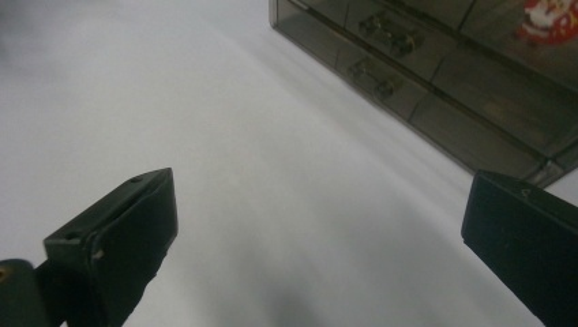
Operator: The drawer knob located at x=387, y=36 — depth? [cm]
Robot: 18.0 cm
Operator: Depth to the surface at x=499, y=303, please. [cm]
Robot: 14.5 cm
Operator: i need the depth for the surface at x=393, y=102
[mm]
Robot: 205 mm
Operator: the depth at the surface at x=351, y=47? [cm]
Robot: 20.8 cm
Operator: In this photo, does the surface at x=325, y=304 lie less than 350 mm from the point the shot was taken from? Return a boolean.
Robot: True
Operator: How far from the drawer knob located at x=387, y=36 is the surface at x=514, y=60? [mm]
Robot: 69 mm
